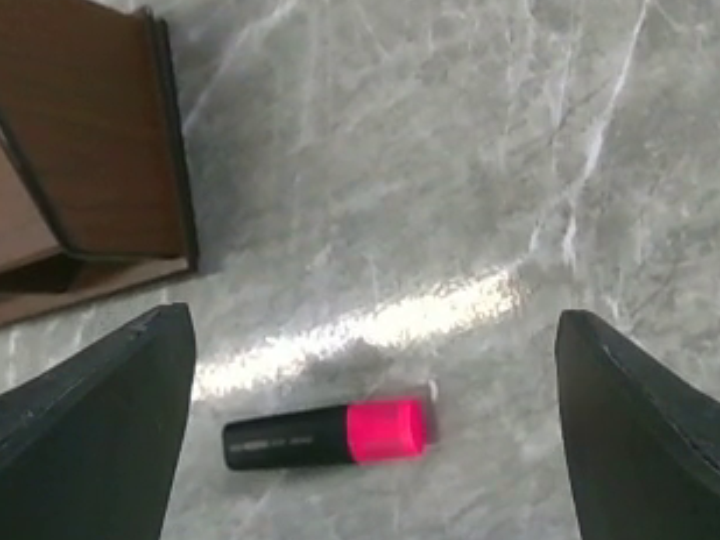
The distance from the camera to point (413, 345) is 16.9 inches.
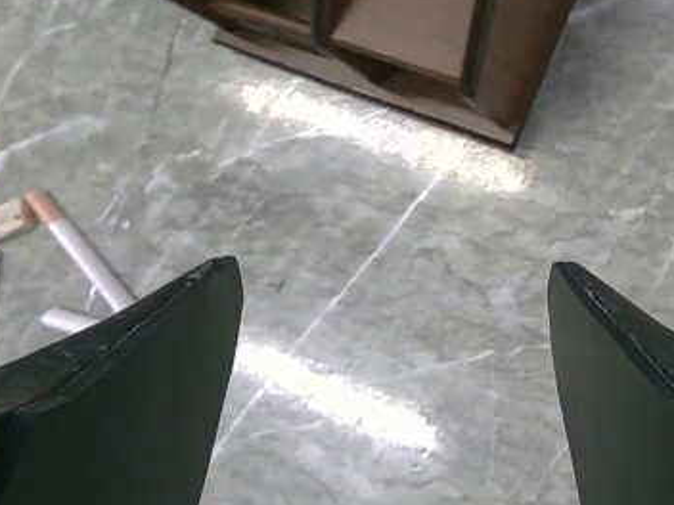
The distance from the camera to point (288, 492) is 17.3 inches.
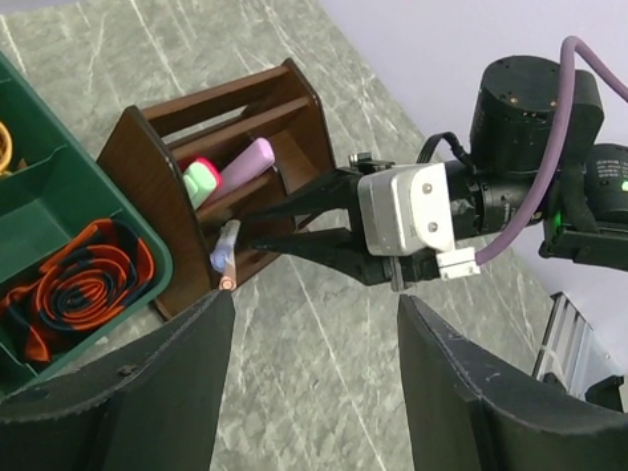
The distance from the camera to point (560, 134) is 11.2 inches.
